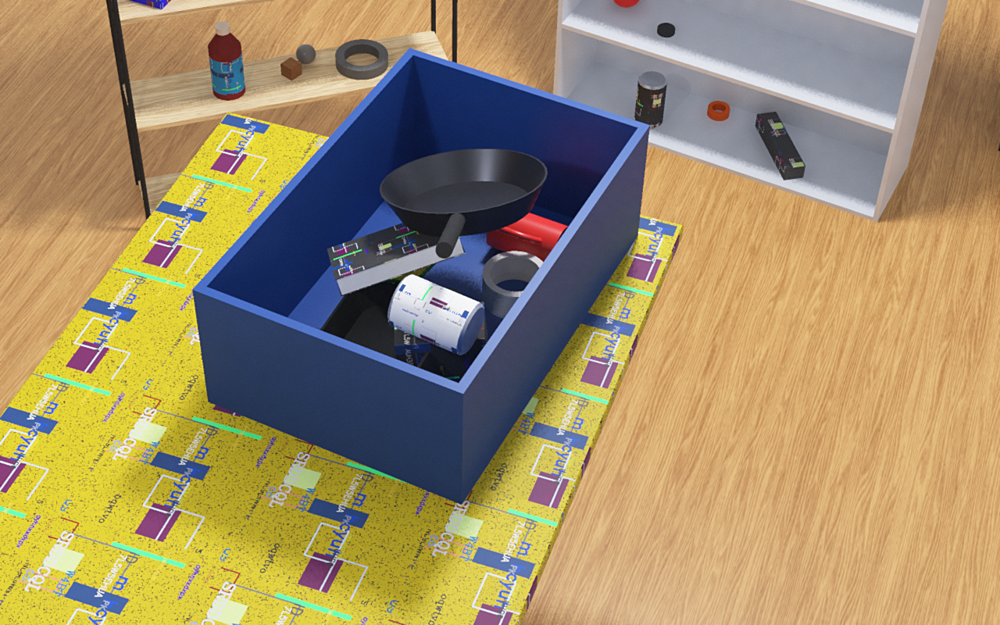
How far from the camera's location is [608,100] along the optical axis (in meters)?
4.104

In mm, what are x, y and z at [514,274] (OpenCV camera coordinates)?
(22, -57, 2629)

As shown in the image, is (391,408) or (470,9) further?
(470,9)

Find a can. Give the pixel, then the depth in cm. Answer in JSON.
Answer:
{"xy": [436, 314], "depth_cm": 227.5}

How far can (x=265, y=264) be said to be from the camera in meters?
2.439

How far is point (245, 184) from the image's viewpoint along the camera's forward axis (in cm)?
277.9

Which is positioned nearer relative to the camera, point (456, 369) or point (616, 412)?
point (456, 369)

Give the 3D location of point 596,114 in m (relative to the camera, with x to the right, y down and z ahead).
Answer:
(0.142, -0.292, 2.576)

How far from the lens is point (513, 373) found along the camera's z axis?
2346 millimetres

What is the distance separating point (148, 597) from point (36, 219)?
5.755ft

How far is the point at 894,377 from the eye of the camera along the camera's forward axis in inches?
138.15

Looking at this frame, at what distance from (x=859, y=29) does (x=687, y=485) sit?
115.2cm

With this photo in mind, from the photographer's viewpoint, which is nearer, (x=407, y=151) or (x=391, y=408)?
(x=391, y=408)

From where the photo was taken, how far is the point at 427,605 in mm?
2215

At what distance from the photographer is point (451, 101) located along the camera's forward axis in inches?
106.05

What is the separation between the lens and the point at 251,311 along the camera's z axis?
2269 mm

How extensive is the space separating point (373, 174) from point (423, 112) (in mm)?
137

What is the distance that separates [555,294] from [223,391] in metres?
0.479
